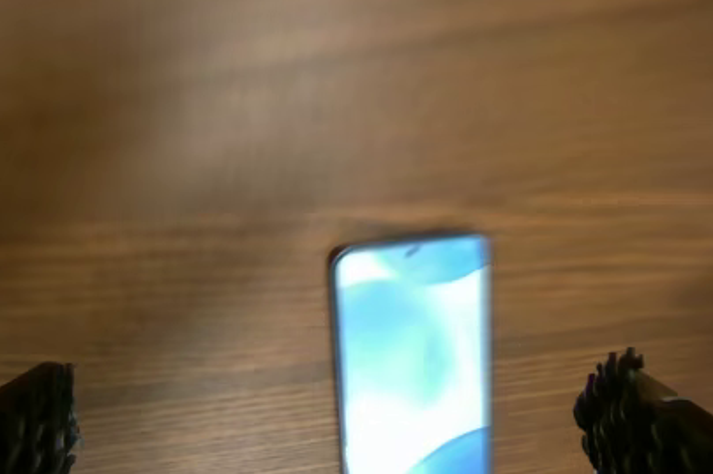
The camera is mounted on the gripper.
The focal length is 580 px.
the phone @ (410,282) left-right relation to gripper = right
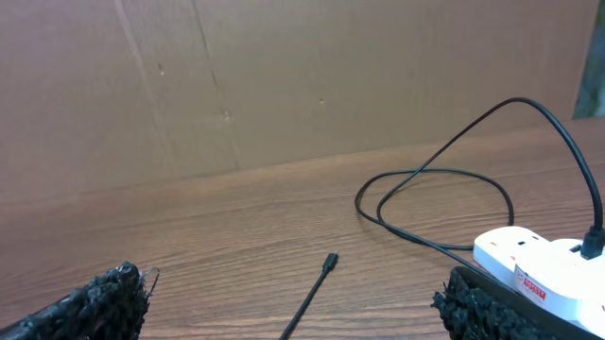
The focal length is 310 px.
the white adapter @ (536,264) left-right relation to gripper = right
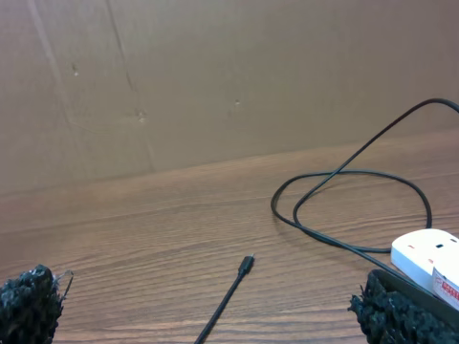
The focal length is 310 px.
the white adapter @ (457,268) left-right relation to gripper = right
